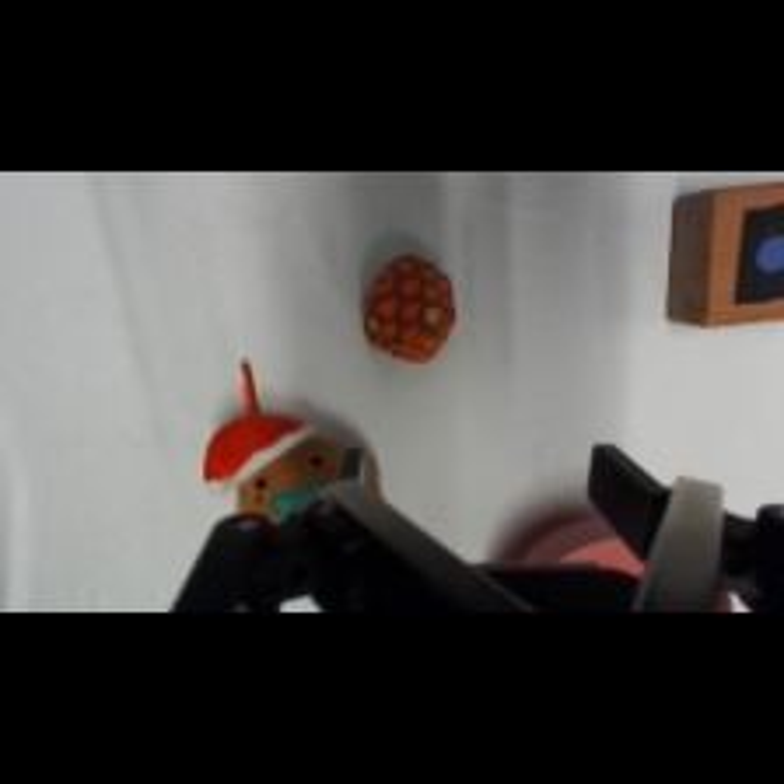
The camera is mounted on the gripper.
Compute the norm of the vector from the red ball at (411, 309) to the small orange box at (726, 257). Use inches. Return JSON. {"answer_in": 8.3}
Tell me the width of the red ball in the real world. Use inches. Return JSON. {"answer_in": 2.3}
